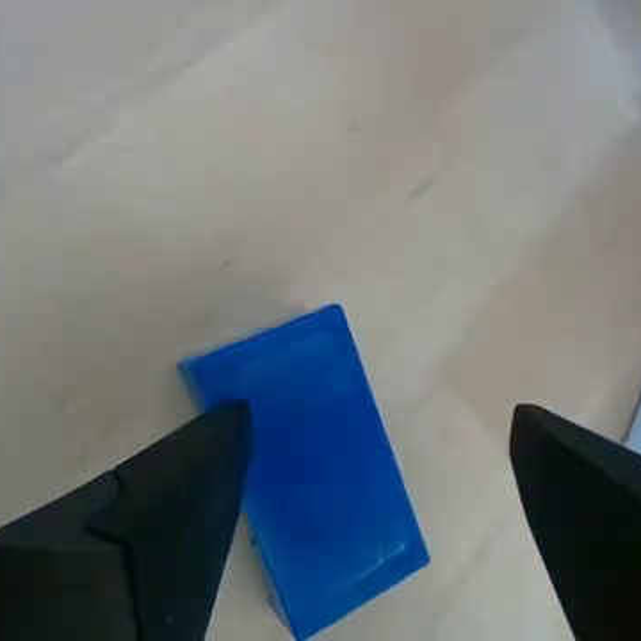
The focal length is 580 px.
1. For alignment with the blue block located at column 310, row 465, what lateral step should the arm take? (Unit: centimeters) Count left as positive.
1.3
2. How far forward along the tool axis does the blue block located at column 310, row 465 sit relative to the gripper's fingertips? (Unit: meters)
0.006
